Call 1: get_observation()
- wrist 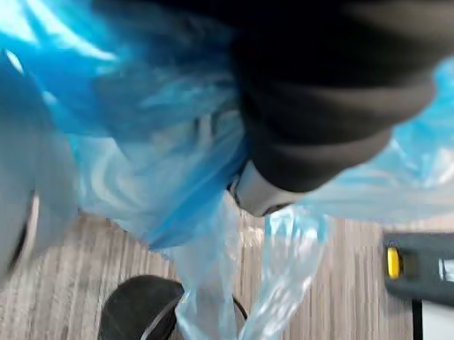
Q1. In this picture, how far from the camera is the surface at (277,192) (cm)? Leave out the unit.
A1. 8.6

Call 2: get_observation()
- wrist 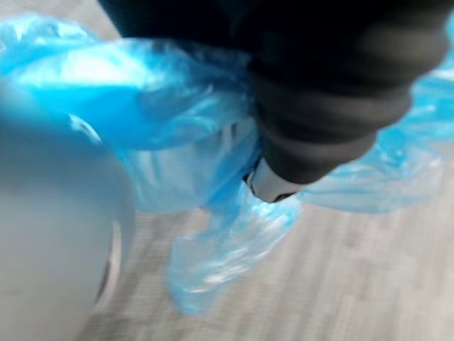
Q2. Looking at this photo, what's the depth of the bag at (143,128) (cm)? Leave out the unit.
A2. 8.1

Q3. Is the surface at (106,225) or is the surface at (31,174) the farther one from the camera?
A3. surface at (106,225)

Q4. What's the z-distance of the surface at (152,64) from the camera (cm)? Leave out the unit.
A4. 6.5

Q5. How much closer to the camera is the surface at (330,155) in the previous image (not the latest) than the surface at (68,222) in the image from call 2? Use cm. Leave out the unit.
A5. 4.7

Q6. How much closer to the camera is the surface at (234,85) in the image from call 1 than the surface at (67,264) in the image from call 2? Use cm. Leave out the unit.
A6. 3.7

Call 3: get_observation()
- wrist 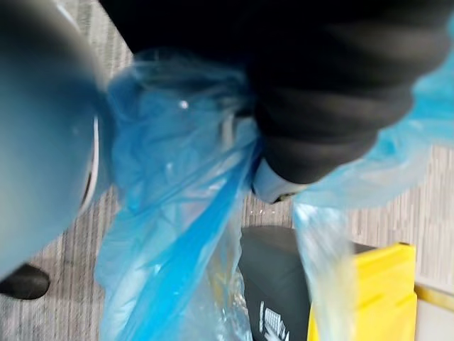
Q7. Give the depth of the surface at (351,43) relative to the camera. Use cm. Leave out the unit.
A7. 4.3

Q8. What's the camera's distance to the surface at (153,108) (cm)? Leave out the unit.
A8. 8.9

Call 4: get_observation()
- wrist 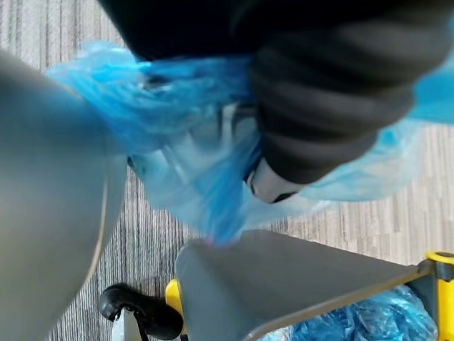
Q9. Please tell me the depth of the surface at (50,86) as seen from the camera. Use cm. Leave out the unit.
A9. 7.6

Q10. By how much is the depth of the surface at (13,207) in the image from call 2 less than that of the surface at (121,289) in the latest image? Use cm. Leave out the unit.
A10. 39.7

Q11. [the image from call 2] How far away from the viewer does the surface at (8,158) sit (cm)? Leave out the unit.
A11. 6.7

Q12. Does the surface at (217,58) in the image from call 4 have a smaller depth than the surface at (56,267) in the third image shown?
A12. yes

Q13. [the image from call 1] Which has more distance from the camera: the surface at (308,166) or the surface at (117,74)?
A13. surface at (117,74)

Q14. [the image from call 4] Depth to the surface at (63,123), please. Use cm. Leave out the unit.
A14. 7.6

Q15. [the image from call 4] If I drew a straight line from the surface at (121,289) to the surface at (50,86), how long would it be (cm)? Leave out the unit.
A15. 52.9

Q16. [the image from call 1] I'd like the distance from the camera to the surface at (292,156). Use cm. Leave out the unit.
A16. 6.8

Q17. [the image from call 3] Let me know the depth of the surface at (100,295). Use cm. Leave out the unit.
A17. 54.1

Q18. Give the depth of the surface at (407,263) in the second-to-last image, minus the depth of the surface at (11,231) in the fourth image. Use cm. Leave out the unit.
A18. 36.8

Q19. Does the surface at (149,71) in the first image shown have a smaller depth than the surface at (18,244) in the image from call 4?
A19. no

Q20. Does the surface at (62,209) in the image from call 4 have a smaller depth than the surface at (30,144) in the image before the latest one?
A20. yes

